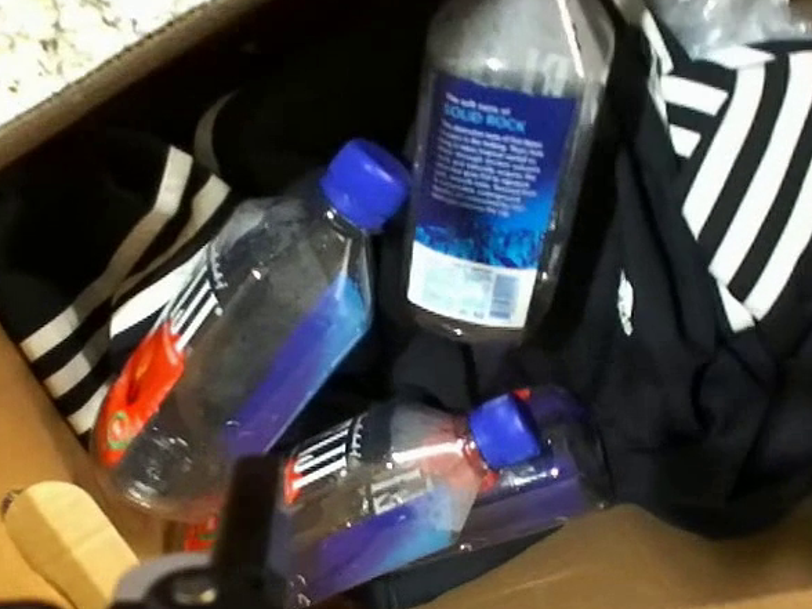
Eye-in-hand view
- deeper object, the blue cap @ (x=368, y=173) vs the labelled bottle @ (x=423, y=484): the labelled bottle
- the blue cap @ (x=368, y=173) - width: 31 mm
